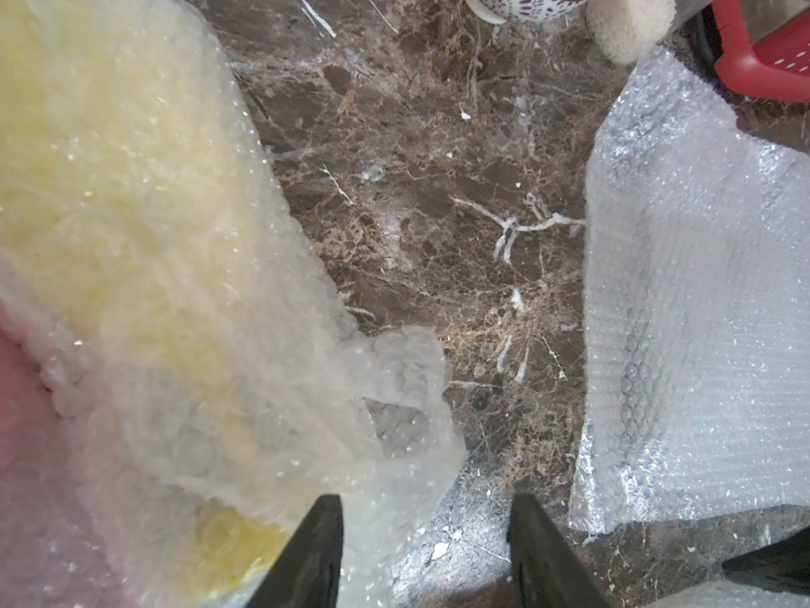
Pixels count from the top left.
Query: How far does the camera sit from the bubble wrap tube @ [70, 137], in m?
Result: 0.099
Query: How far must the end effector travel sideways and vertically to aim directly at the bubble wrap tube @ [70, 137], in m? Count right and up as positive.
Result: -0.092, 0.078
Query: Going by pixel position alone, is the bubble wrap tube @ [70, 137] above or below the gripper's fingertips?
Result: above
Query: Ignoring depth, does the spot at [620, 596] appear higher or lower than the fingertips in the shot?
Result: lower
